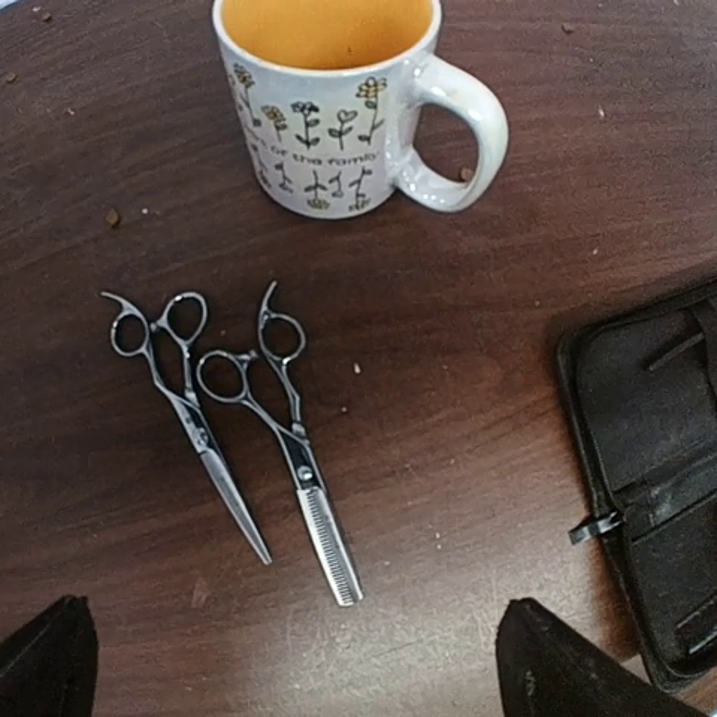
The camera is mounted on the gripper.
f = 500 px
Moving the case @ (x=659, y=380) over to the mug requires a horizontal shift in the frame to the left.
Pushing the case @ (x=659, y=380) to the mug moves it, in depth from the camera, closer
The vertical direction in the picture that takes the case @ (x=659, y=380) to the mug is up.
